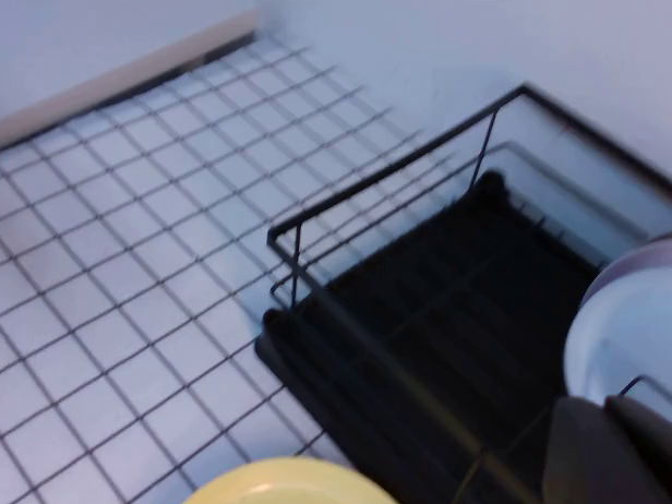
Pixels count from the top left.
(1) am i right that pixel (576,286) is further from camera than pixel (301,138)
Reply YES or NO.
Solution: NO.
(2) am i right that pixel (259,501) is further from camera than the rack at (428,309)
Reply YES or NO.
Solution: NO.
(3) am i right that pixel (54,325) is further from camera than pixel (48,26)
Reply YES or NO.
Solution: NO.
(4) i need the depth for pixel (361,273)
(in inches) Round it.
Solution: 23 inches.
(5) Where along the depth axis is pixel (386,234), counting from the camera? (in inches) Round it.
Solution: 25 inches.
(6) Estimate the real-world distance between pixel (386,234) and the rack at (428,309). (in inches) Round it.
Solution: 4 inches.
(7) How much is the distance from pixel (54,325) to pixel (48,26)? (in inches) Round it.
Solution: 12 inches.
